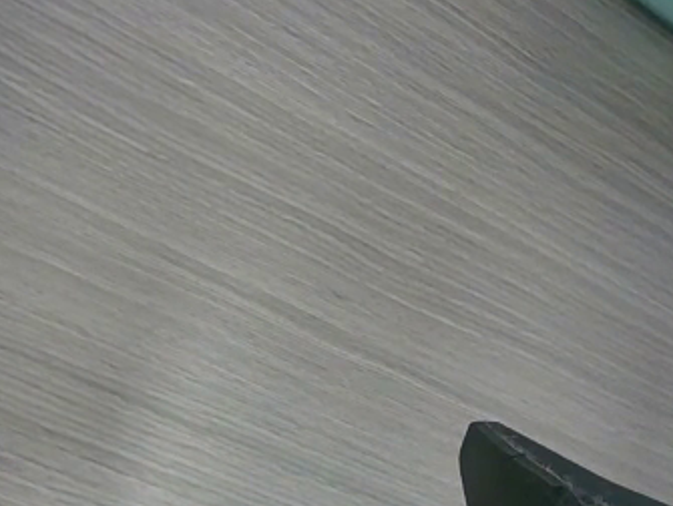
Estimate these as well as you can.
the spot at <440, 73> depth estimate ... 43.8 centimetres.
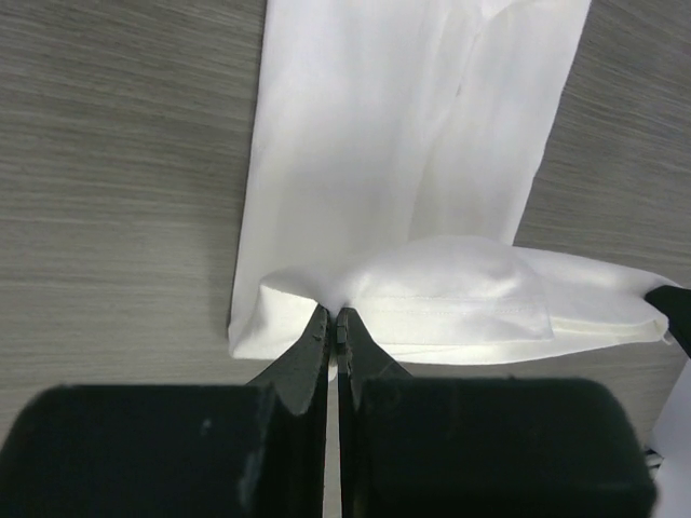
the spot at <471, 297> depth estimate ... 17.5 centimetres.
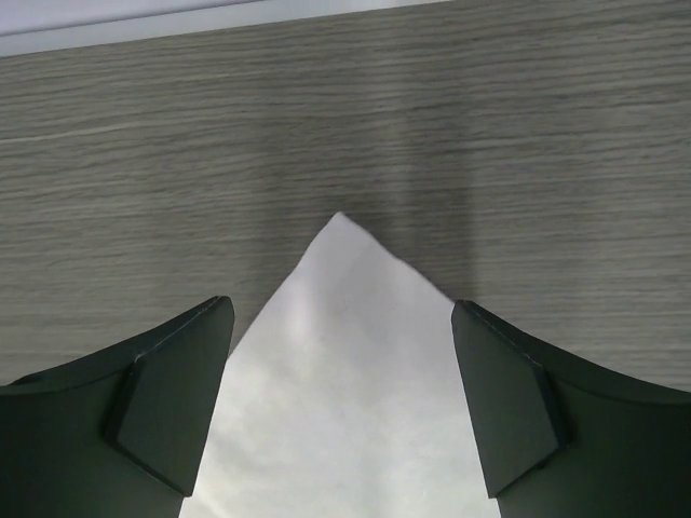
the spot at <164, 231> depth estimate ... 19.8 centimetres.
